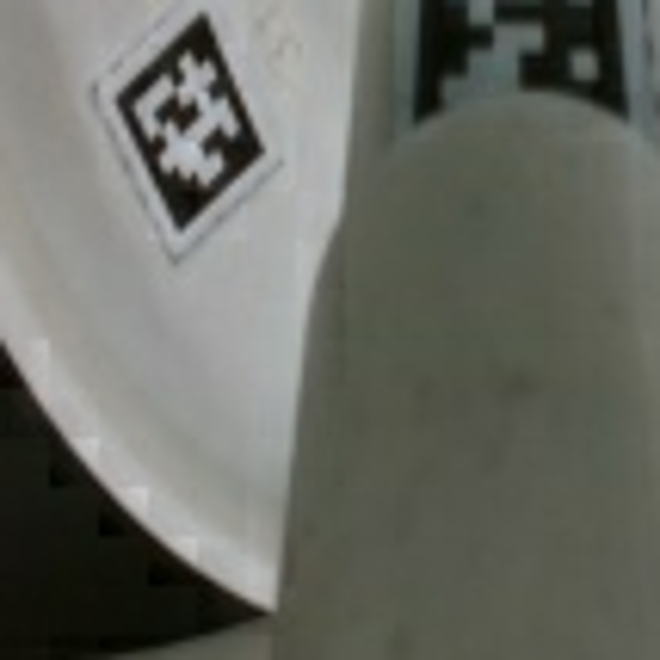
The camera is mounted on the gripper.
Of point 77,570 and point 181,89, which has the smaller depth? point 181,89
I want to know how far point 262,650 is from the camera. 23.1 cm
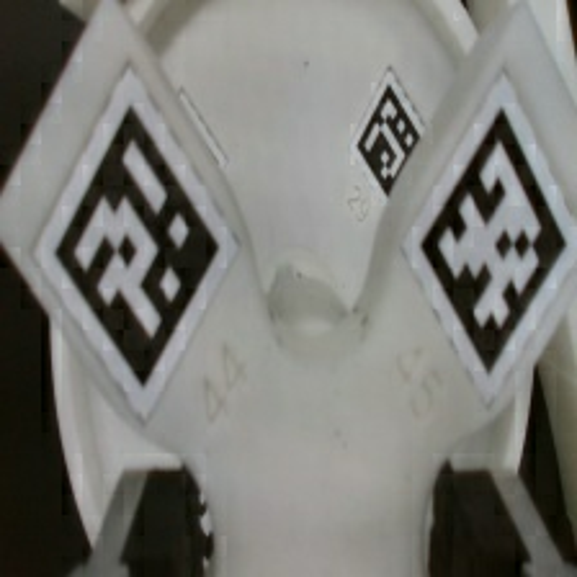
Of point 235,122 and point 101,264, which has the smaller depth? point 101,264
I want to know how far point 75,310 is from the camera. 6.8 cm
